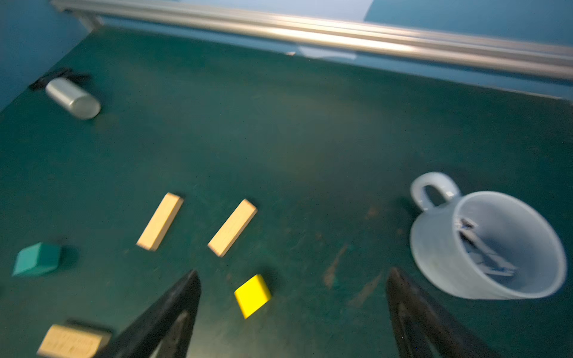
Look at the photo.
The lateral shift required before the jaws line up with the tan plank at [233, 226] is 7.6 centimeters left.
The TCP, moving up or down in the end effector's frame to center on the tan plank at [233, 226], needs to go 12.0 centimeters down.
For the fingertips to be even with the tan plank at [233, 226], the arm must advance 16.4 centimeters.
